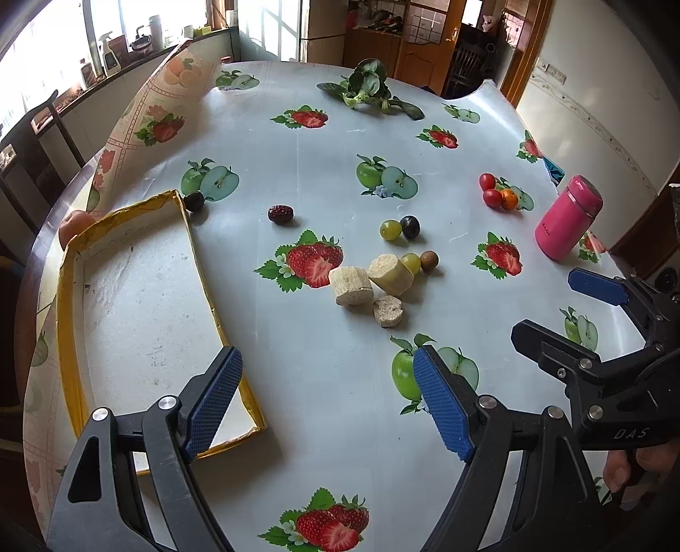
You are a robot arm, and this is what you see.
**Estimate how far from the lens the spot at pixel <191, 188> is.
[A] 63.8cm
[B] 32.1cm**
B

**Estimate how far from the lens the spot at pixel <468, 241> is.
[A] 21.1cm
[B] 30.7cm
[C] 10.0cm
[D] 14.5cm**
B

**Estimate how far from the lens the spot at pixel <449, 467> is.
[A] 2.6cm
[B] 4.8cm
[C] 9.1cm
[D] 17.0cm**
D

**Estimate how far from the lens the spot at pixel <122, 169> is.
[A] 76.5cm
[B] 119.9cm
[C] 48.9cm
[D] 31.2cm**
D

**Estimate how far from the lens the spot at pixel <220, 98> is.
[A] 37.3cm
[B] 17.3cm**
A

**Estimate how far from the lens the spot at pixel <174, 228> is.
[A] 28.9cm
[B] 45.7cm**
A

